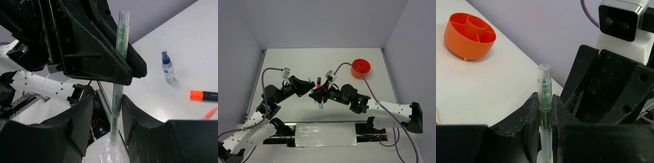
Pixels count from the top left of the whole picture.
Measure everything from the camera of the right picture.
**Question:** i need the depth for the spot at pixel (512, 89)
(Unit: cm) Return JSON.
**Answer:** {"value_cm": 62.2}

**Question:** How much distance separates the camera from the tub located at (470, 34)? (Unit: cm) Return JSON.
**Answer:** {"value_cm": 54.7}

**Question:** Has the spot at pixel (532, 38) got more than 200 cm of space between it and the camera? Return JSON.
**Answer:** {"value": false}

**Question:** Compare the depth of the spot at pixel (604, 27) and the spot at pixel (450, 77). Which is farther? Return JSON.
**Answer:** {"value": "spot at pixel (450, 77)"}

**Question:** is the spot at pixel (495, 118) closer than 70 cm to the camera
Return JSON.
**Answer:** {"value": true}

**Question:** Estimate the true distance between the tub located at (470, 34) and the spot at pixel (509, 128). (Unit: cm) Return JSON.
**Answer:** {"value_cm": 54.7}

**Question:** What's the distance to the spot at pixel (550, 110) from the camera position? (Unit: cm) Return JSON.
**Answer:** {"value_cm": 12.7}

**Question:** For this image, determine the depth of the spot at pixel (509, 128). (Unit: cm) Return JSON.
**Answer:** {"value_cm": 7.5}

